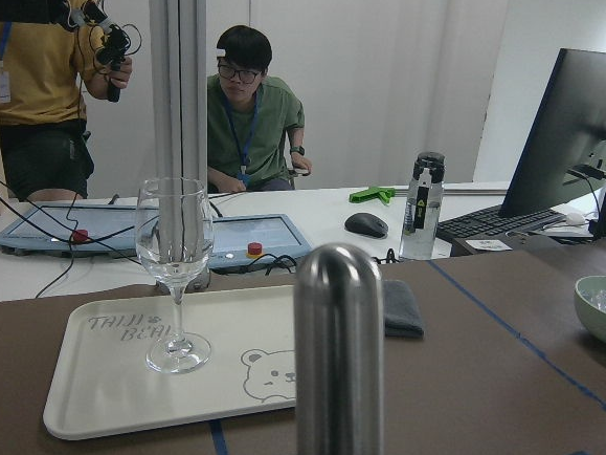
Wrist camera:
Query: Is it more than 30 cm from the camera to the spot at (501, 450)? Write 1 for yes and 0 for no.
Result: 1
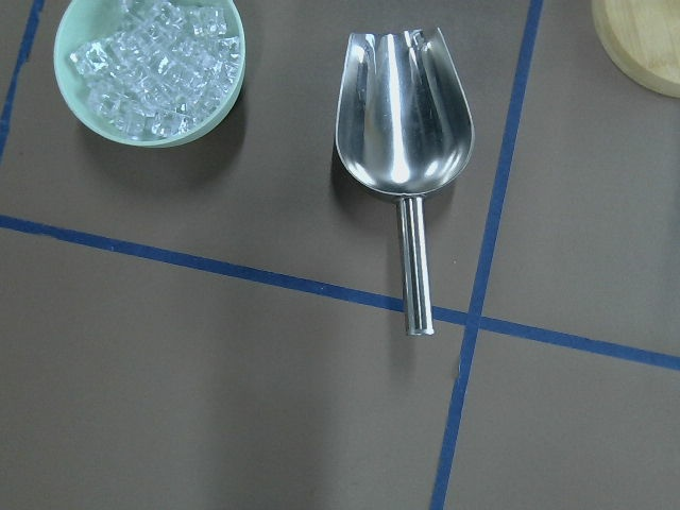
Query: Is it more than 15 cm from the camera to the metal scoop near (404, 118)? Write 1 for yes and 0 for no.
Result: 1
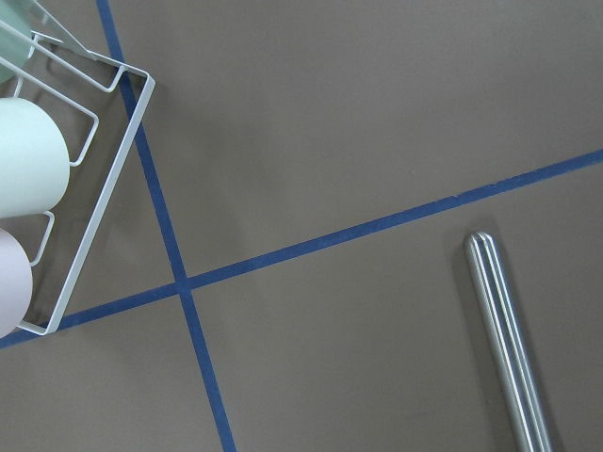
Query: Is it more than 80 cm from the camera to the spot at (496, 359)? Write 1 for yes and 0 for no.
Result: 0
